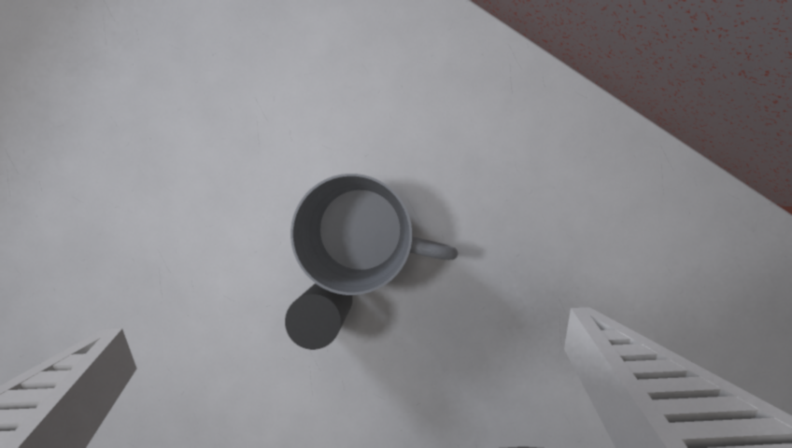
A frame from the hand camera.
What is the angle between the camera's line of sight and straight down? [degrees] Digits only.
2

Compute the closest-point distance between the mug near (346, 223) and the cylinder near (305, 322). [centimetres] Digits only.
0.4

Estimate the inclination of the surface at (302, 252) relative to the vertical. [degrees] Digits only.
5

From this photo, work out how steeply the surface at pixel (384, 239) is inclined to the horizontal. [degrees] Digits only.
0

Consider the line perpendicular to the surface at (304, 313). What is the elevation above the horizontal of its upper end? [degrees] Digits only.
90

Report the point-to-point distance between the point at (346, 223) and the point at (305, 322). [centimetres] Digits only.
10.4

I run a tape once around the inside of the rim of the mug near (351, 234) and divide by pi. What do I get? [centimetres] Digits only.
8.2

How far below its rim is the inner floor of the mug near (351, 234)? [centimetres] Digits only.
7.3

